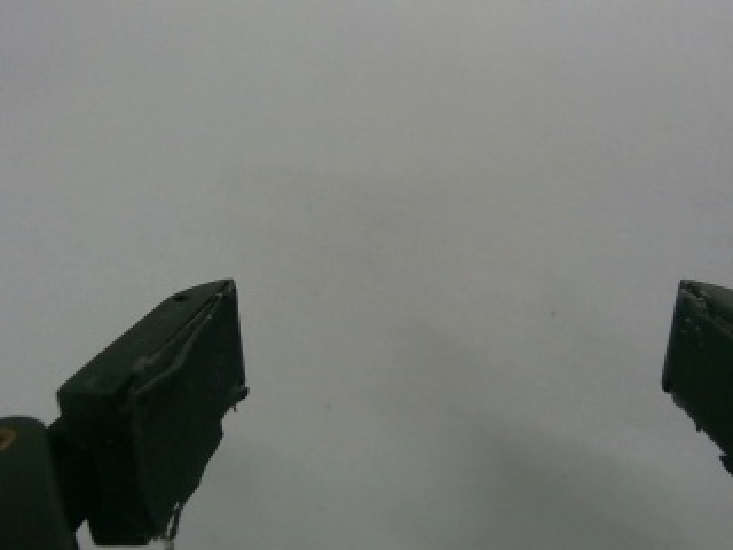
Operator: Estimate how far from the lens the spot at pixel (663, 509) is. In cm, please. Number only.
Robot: 12.6
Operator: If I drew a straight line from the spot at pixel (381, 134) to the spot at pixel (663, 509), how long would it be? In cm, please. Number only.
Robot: 15.9
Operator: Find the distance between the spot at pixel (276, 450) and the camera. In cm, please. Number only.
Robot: 14.0
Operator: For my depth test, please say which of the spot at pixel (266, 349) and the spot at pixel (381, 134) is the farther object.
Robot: spot at pixel (381, 134)
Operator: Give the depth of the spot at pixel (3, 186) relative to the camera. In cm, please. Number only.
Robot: 19.5
